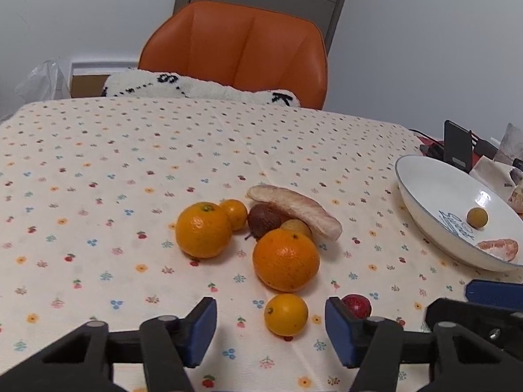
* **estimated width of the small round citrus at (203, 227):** 3.7 centimeters.
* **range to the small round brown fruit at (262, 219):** 24.3 centimeters.
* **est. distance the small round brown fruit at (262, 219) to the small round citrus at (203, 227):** 5.2 centimeters.
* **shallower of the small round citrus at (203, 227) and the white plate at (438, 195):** The small round citrus.
